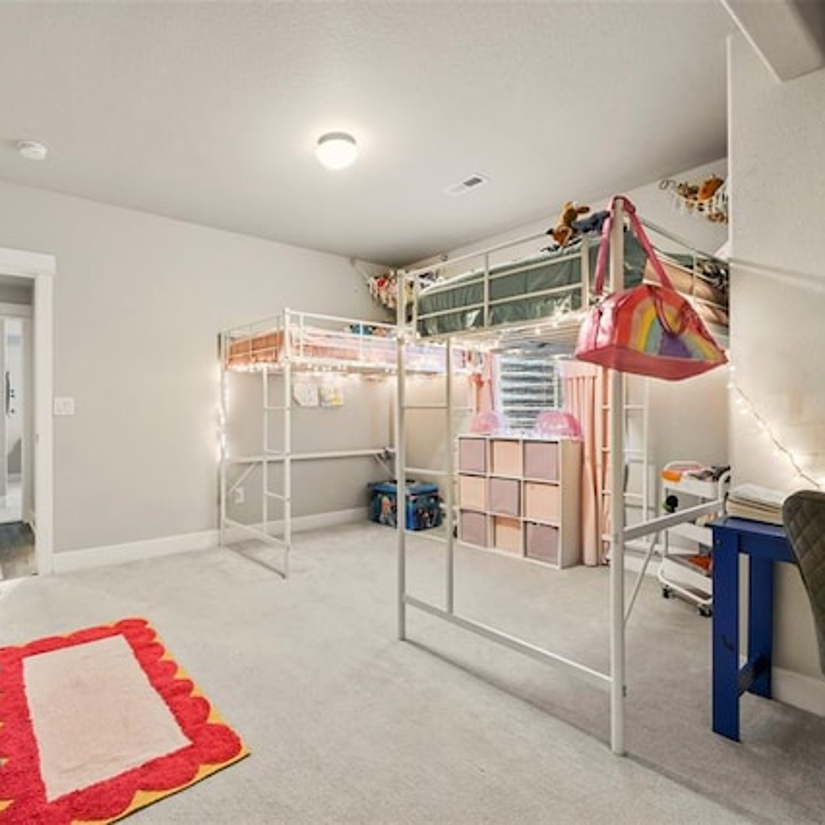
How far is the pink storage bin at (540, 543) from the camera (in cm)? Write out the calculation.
Opposite edges: (541, 524), (542, 562)
Physical size ≈ 27.7 cm
Size in pixels = √((542 - 541)² + (562 - 524)²) = 38 px
Focal length ≈ 510 px
Depth = focal length · physical size / size in pixels = 510 · 27.7 / 38 = 371.8 cm
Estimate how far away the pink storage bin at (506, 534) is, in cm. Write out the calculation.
Opposite edges: (508, 517), (508, 554)
Physical size ≈ 29.0 cm
Size in pixels = 554 - 517 = 37 px
Depth = focal length · physical size / size in pixels = 510 · 29.0 / 37 = 399.7 cm
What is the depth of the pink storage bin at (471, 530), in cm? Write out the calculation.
Opposite edges: (473, 511), (473, 544)
Physical size ≈ 28.2 cm
Size in pixels = 544 - 511 = 33 px
Depth = focal length · physical size / size in pixels = 510 · 28.2 / 33 = 435.8 cm
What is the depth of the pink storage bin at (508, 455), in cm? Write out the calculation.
Opposite edges: (506, 439), (507, 477)
Physical size ≈ 29.7 cm
Size in pixels = √((507 - 506)² + (477 - 439)²) = 38 px
Depth = focal length · physical size / size in pixels = 510 · 29.7 / 38 = 398.6 cm
